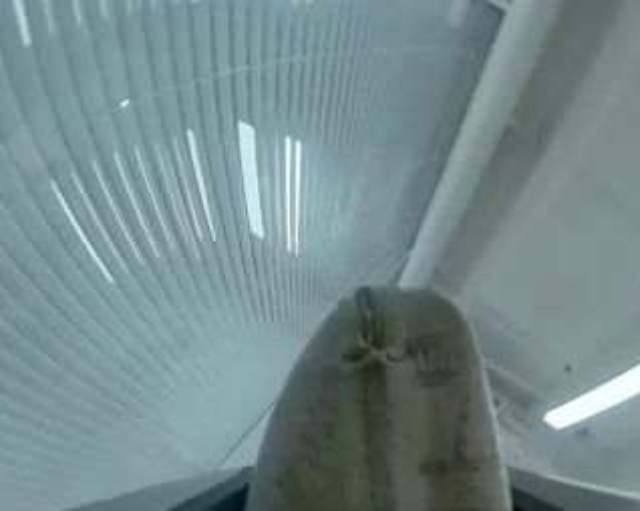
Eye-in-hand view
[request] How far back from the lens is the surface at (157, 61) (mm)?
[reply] 238 mm
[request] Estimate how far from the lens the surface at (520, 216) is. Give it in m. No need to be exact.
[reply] 2.13 m
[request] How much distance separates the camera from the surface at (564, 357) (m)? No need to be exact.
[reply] 2.37 m
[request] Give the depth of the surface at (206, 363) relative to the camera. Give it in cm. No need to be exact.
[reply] 54 cm
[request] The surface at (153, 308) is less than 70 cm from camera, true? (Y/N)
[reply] Y
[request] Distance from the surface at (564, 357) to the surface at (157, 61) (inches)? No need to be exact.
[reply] 139 in
